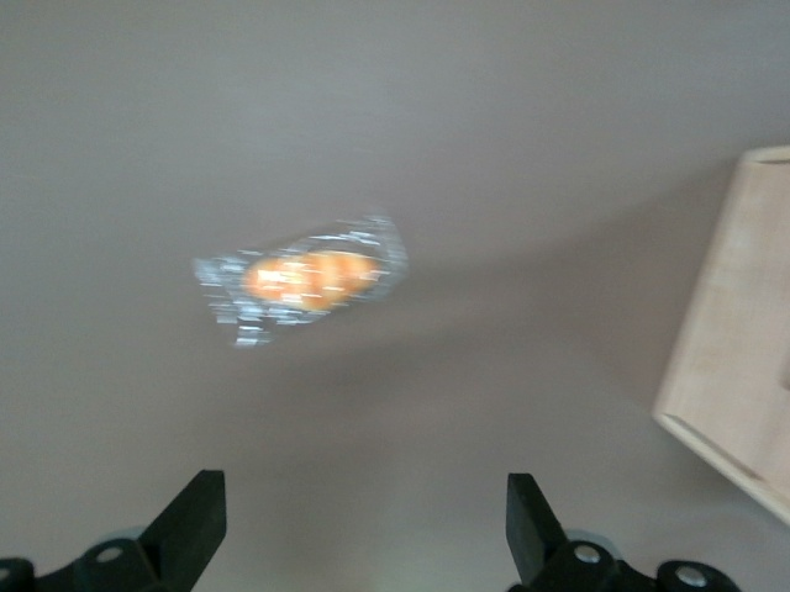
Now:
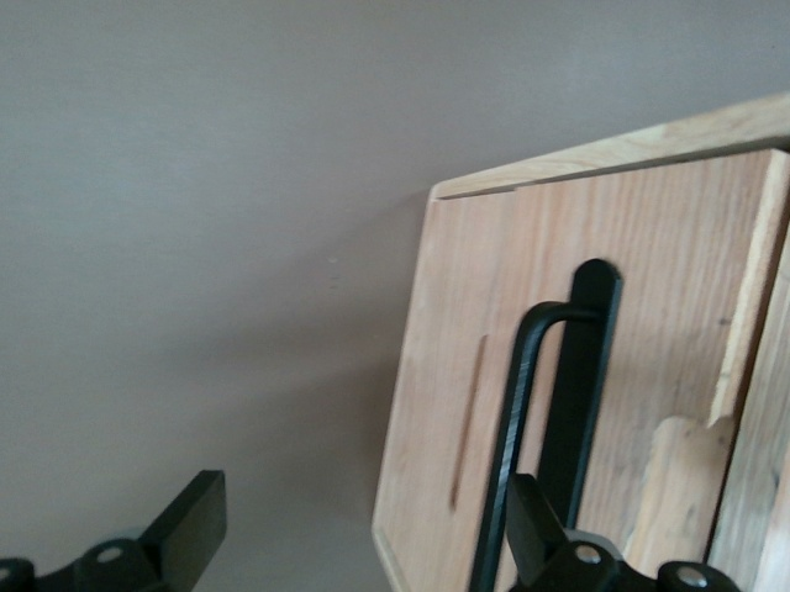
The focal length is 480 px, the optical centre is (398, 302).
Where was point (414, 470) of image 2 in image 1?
[726, 367]
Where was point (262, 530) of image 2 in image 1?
[580, 406]
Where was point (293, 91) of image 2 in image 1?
[656, 77]
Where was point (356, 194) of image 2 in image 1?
[688, 157]
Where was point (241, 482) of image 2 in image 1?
[573, 368]
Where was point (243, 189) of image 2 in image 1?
[611, 151]
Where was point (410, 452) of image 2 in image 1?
[720, 354]
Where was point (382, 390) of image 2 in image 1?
[681, 311]
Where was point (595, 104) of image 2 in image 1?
out of view
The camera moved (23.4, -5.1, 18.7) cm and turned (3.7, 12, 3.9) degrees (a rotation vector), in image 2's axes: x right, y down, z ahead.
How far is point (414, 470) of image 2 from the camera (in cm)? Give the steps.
In image 1: (726, 367)
Lens distortion: small
Corrected for the turn = (726, 367) rotated by (-3.7, -12, -3.9) degrees = (602, 373)
Parallax in x = 602 - 414 = 188 px
Pixels from centre = 602 - 398 = 204 px
Depth = (focal length · move right - pixels from centre · move ahead) / parallax = (480 · 23.4 - 204 · 18.7) / 188 = (11232 - 3814.8) / 188 = 7417.2 / 188 = 39.5 cm
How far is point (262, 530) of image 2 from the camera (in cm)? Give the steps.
In image 1: (580, 406)
Lens distortion: small
Corrected for the turn = (580, 406) rotated by (-3.7, -12, -3.9) degrees = (481, 423)
Parallax in x = 481 - 262 = 219 px
Pixels from centre = 481 - 398 = 83 px
Depth = (focal length · move right - pixels from centre · move ahead) / parallax = (480 · 23.4 - 83 · 18.7) / 219 = (11232 - 1552.1) / 219 = 9679.9 / 219 = 44.2 cm
